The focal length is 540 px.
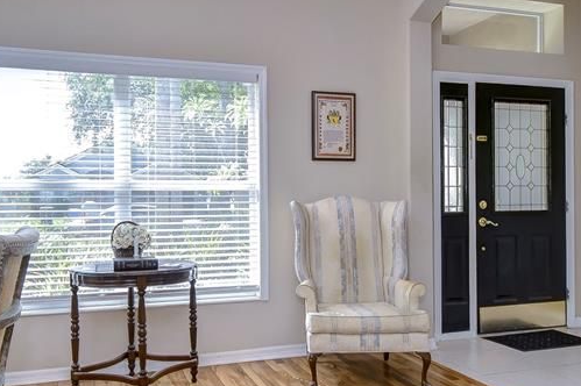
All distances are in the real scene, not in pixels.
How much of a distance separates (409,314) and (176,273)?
1.39 m

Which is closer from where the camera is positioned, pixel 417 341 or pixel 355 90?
pixel 417 341

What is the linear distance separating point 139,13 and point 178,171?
3.53 feet

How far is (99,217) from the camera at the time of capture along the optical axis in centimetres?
344

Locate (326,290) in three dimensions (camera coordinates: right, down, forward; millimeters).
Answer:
(226, 640, 3656)

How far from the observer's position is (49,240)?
3.32 meters

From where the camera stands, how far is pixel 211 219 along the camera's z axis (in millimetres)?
3729

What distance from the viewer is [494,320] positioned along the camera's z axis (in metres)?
4.74

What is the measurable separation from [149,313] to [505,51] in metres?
3.52

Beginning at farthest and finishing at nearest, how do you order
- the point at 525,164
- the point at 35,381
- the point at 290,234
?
1. the point at 525,164
2. the point at 290,234
3. the point at 35,381

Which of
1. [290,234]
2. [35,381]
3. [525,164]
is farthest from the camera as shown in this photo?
[525,164]

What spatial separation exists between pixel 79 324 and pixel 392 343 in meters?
1.93

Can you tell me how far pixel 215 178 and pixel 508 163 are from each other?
2561 millimetres

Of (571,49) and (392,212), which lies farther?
(571,49)

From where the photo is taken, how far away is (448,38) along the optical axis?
4.62m

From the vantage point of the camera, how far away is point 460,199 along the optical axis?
4593 millimetres

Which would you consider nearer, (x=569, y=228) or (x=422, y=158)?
(x=422, y=158)

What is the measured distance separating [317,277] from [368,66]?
63.8 inches

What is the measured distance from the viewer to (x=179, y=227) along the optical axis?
144 inches

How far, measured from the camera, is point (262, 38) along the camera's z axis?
149 inches

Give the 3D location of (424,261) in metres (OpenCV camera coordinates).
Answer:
(0.96, 0.49, 4.10)

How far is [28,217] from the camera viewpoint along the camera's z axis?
326cm

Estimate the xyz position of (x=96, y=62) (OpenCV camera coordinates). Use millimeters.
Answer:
(-1254, -843, 3376)
